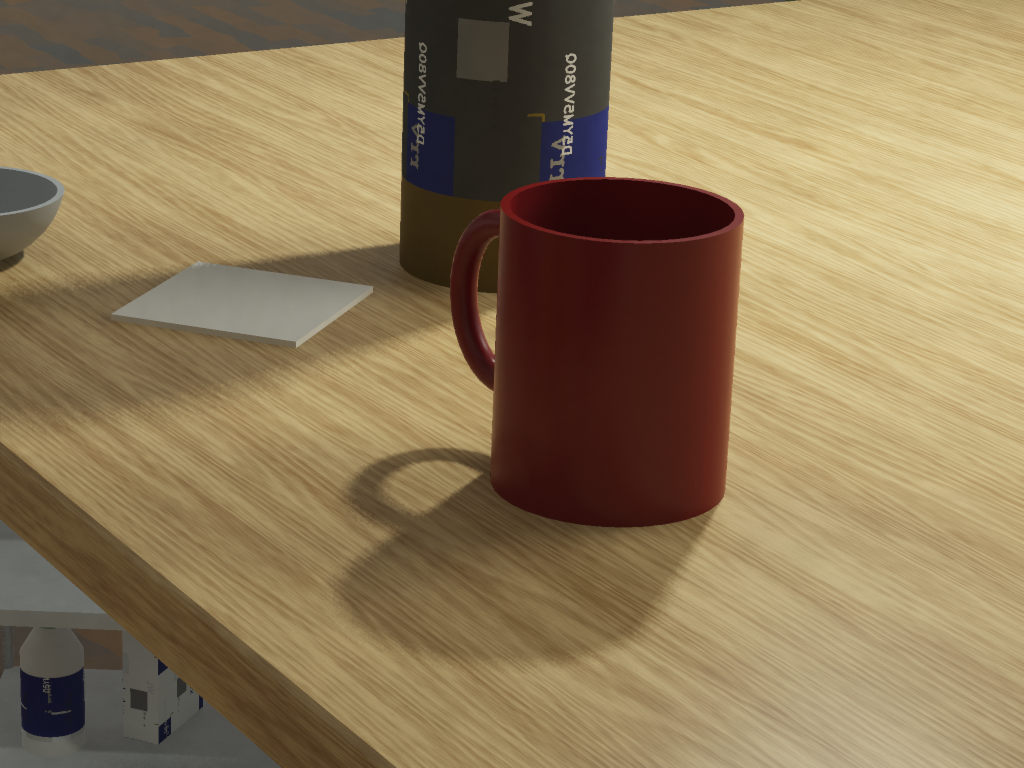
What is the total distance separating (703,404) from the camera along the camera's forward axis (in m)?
0.878

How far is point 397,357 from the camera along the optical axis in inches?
40.75

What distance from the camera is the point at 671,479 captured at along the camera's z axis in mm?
879

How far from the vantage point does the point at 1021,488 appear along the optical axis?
0.927 m

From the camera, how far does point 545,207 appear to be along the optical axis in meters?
0.914

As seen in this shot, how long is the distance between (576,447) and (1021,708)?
0.182m

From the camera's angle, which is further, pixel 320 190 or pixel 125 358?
pixel 320 190

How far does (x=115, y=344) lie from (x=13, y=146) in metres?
0.313

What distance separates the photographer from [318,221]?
1.211 m

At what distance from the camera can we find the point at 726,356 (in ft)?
2.899

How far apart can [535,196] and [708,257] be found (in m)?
0.078

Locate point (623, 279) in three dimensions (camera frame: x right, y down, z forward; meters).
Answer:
(0.036, -0.034, 0.851)

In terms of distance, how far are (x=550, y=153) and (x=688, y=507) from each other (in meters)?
0.259

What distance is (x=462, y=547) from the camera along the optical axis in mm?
859

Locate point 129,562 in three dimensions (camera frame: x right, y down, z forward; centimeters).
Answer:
(-12.2, 5.7, 84.4)

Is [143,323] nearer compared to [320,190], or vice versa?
[143,323]

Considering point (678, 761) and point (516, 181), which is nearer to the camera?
point (678, 761)
